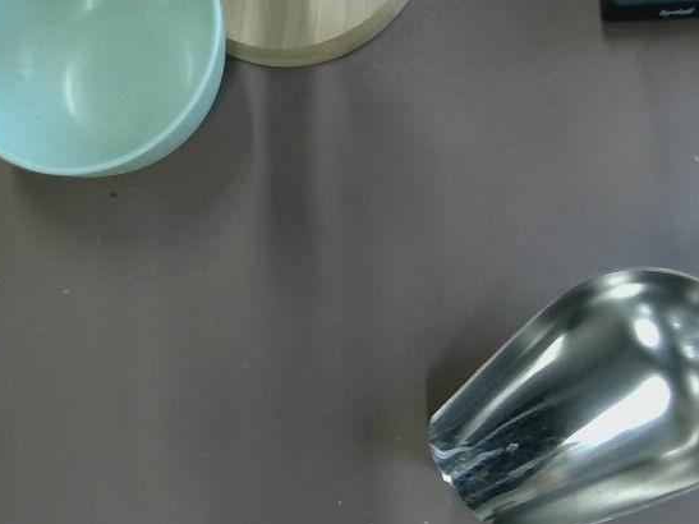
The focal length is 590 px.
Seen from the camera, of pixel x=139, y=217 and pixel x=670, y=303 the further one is pixel x=139, y=217.
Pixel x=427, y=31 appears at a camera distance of 12.3 inches.
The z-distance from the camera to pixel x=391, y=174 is 12.1 inches.
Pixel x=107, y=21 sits 12.8 inches from the camera.
